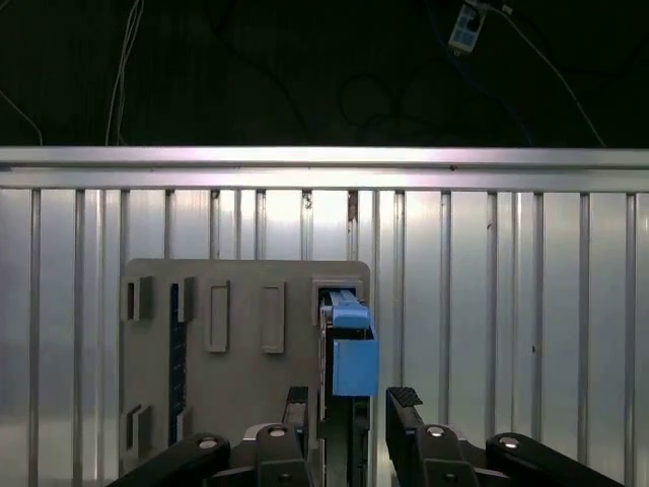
From the viewpoint of this photo, the disk at (352, 346) is 0.188 m away.
In the real scene, pixel (223, 121) and pixel (544, 67) are separated by 0.961 m, point to point.
The z-distance from the camera to pixel (178, 76) is 1.200 m.
Looking through the camera, pixel (437, 130) is about 1.180 m away.
Pixel (231, 56) appears at a camera distance of 1.195 m.
The real-world distance between the disk at (352, 346) and pixel (178, 76) is approximately 1.242 m.
Judging by eye, pixel (223, 121) is 1.194 m from the camera.
